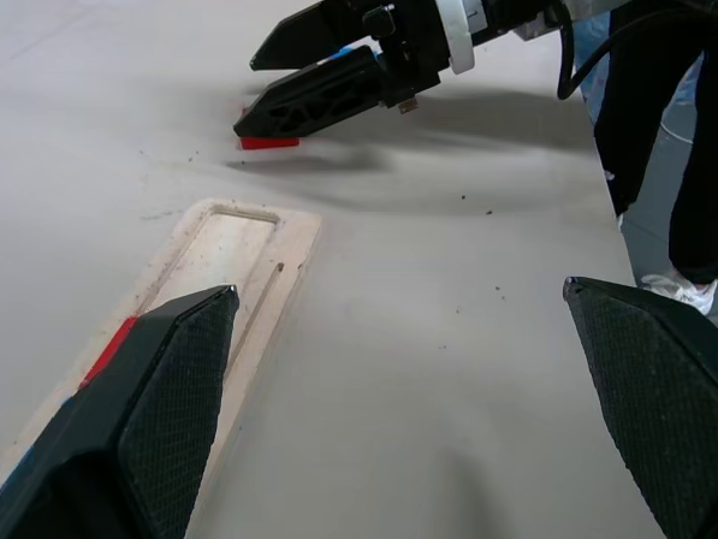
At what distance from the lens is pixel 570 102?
28.3 centimetres

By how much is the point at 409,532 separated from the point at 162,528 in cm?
8.0

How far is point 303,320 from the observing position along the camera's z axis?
0.570 ft

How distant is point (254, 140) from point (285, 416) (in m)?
0.152

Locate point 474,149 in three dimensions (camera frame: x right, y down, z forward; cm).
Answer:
(6.1, -6.3, 24.7)

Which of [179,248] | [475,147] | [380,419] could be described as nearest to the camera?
[380,419]

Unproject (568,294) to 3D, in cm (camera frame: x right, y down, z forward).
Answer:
(4.6, 0.5, 10.3)

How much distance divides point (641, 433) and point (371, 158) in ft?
0.619

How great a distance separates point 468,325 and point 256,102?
0.491 feet

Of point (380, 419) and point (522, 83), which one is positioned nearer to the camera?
point (380, 419)

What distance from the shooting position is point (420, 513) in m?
0.128

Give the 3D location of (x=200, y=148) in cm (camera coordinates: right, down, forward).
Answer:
(-8.3, -6.4, 24.8)

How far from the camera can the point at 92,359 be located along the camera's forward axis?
160 mm

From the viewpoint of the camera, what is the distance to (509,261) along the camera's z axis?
7.61 inches

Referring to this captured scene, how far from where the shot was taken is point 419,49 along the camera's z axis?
206mm

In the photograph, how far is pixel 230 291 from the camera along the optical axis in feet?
0.319

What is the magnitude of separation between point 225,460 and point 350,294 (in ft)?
0.243

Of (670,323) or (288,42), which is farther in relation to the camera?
(288,42)

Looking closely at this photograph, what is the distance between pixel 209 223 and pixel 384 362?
0.339 ft

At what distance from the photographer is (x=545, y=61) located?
0.319 metres

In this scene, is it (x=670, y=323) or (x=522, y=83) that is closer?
(x=670, y=323)

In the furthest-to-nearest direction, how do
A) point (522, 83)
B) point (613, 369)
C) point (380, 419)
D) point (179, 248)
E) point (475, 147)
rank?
1. point (522, 83)
2. point (475, 147)
3. point (179, 248)
4. point (380, 419)
5. point (613, 369)

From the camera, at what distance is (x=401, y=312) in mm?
176
